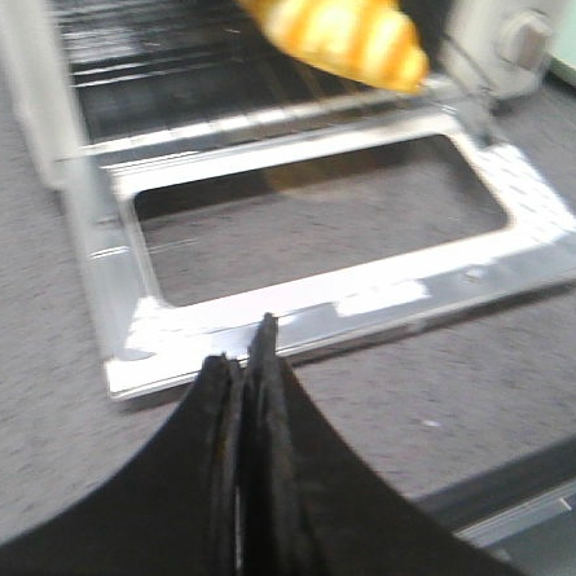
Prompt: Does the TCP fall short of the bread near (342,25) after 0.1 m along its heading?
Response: yes

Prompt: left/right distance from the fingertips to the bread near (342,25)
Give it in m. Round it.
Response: 0.06 m right

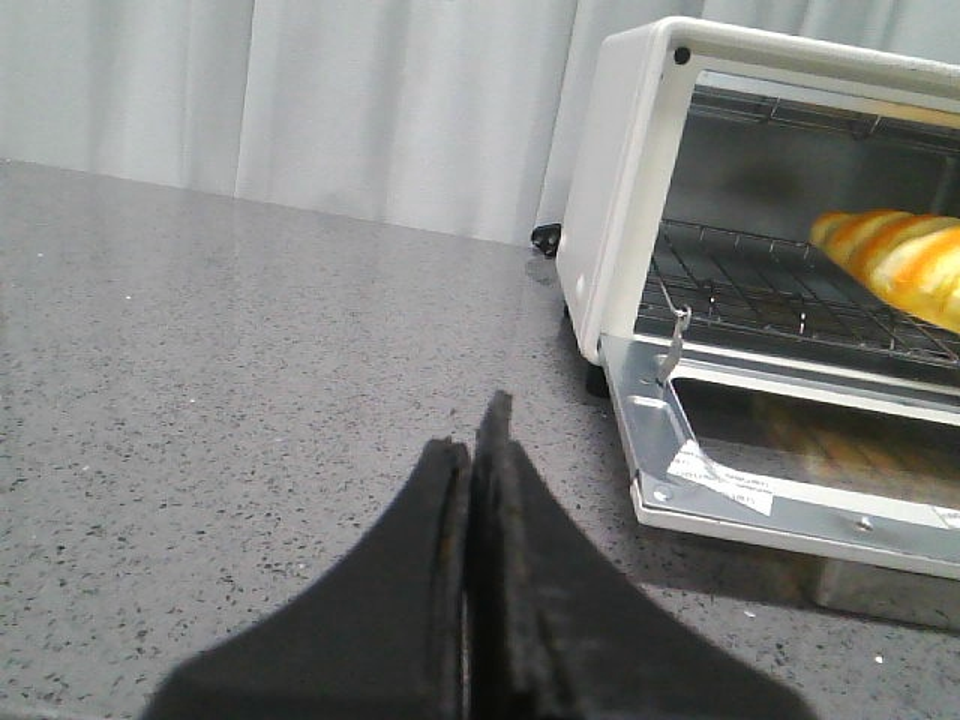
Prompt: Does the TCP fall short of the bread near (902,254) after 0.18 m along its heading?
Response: yes

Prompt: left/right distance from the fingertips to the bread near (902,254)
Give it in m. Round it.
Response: 0.23 m right

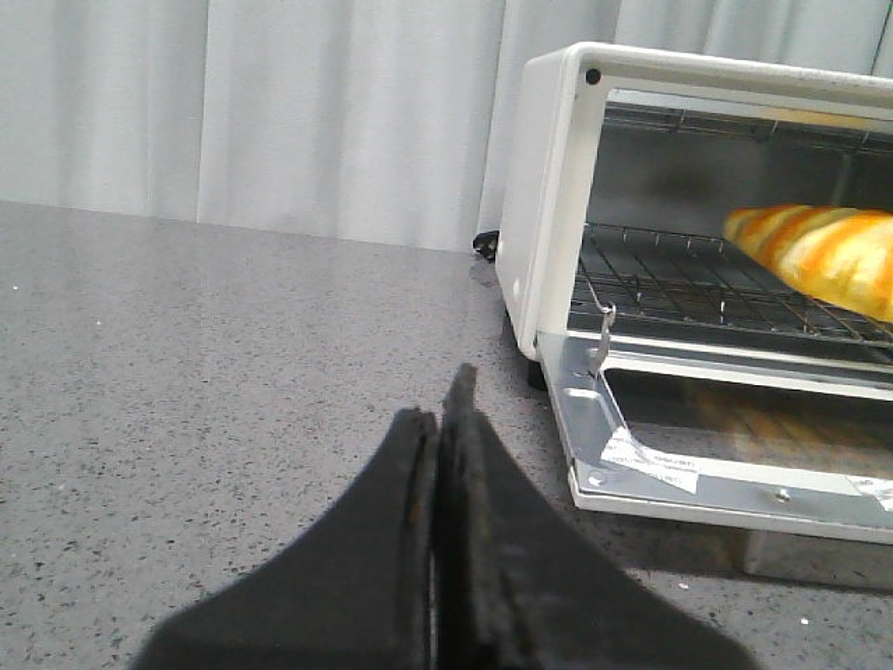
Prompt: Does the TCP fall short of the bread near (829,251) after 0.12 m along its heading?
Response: yes

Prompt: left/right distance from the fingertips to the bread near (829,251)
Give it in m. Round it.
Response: 0.22 m right

